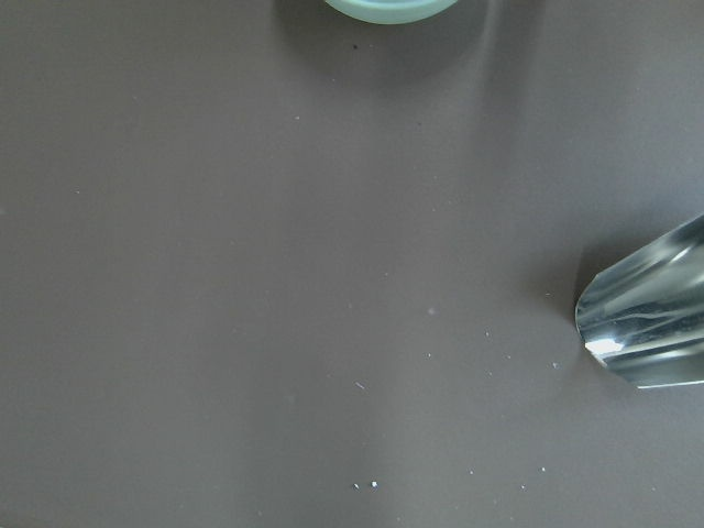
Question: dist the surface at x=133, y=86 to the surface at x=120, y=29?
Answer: The surface at x=120, y=29 lies at a distance from the surface at x=133, y=86 of about 40 mm.

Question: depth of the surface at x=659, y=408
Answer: From the lens, the surface at x=659, y=408 is about 303 mm away.

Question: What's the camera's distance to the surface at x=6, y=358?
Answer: The estimated depth of the surface at x=6, y=358 from the camera is 336 mm.

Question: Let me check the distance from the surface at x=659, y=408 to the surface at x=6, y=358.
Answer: The vector from the surface at x=659, y=408 to the surface at x=6, y=358 has a length of 415 mm.

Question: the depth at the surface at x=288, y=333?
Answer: The estimated depth of the surface at x=288, y=333 from the camera is 322 mm.

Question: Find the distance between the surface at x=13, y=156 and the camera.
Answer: The distance between the camera and the surface at x=13, y=156 comes out to 341 mm.

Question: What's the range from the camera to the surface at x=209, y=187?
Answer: The camera is separated from the surface at x=209, y=187 by 330 mm.

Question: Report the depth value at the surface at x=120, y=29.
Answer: The surface at x=120, y=29 lies at roughly 338 mm from the camera.

